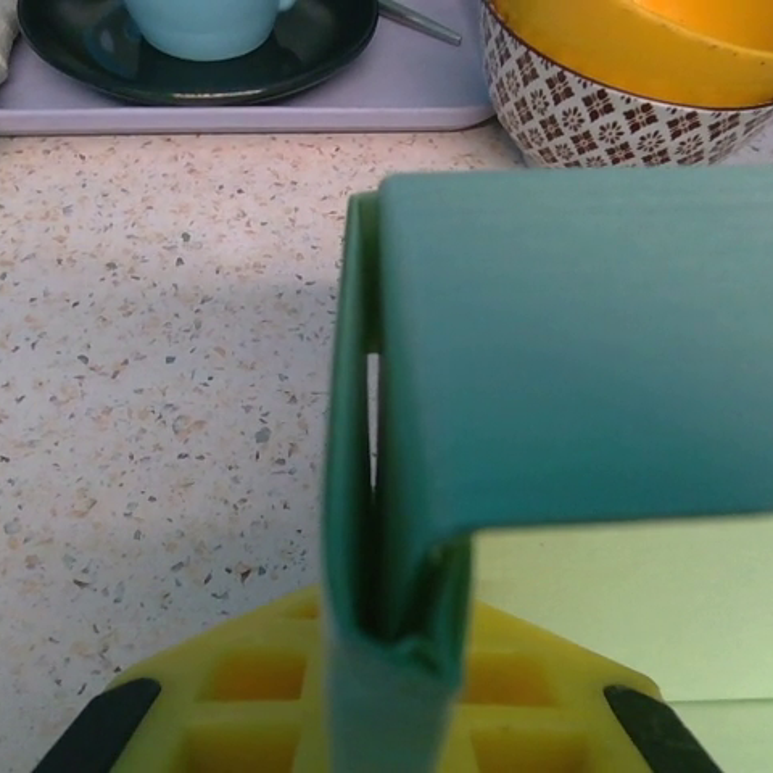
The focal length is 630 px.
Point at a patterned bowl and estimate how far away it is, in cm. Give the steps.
Position in the image: (567, 119)
Edges: (486, 78), (764, 126)
Size in the image = sqrt((764 - 486)^2 + (126 - 78)^2) = 282 px
True size: about 8.8 cm
Depth = focal length * true size / size in the image = 630 * 8.8 / 282 = 19.7 cm
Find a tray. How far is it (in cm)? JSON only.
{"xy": [413, 81], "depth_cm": 27.4}
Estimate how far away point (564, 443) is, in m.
0.069
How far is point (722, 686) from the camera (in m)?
0.118
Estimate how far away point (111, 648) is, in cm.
14.4
